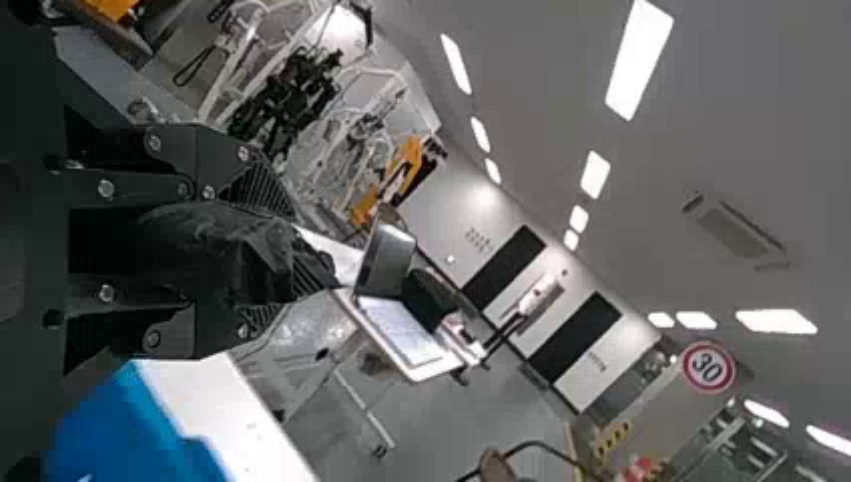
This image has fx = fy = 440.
Ignore everything else; how wide is the round red-rimmed sign at <707, 360>? Answer: The physical width of the round red-rimmed sign at <707, 360> comes out to 1.6 ft.
What's the depth of the round red-rimmed sign at <707, 360> in this frame? Answer: Along the camera's viewing axis, the round red-rimmed sign at <707, 360> is 13.7 ft out.
